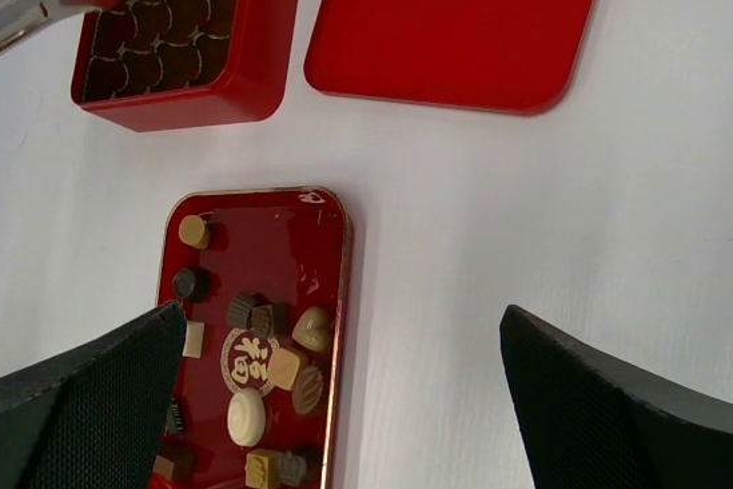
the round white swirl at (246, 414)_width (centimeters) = 3
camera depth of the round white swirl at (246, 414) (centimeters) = 35
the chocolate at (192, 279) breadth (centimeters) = 3
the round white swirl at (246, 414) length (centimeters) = 4
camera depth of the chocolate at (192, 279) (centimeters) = 39
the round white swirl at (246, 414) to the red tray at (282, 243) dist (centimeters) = 12
